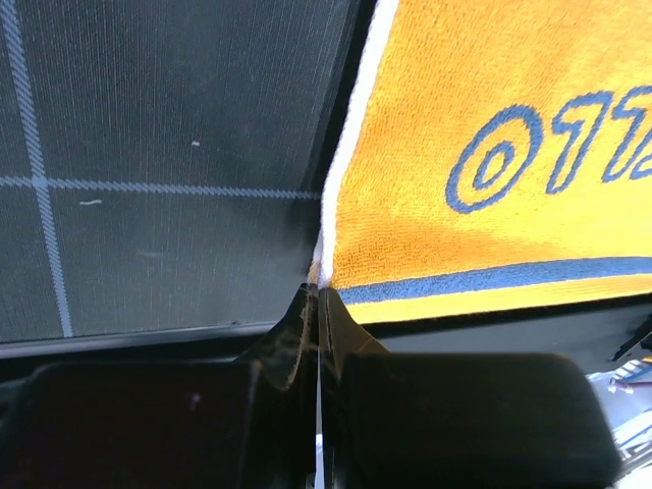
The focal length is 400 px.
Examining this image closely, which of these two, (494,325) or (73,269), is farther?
(494,325)

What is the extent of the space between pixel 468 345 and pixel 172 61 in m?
0.25

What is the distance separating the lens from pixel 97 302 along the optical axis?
14.6cm

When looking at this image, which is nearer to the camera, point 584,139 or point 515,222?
point 584,139

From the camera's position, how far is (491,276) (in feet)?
0.64

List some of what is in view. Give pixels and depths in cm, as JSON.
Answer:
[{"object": "towel", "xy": [489, 132], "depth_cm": 14.2}]

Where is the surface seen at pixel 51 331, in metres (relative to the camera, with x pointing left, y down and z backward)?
(0.104, 0.032, -0.149)

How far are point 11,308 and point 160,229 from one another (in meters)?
0.06

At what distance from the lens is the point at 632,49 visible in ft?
0.45

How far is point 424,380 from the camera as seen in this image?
0.110 ft

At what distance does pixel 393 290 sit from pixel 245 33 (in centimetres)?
11.2

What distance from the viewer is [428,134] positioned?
134 millimetres

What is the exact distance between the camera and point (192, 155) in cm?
12.0

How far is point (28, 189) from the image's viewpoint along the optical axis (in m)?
0.11

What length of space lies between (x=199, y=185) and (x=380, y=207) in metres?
0.06

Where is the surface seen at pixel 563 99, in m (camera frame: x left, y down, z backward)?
(-0.085, -0.053, -0.143)

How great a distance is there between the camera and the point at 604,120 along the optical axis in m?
0.16
